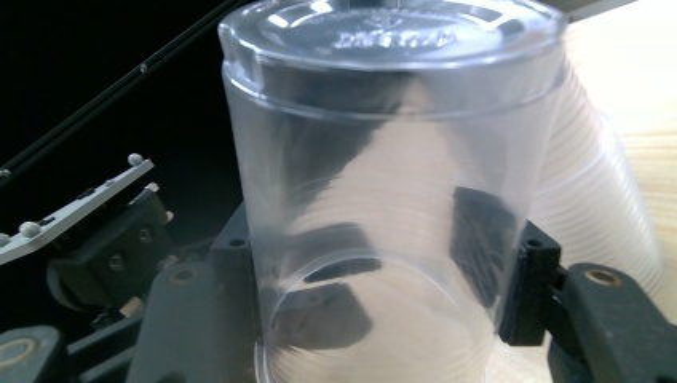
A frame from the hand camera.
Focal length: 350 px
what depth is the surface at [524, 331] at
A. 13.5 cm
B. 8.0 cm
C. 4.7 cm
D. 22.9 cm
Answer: B
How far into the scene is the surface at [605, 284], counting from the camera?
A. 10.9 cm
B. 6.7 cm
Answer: B
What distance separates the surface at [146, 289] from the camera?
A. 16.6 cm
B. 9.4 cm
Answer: A
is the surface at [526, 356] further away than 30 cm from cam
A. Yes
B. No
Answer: B
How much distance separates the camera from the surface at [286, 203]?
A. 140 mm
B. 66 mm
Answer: B
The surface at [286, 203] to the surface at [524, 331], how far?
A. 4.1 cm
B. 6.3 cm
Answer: B
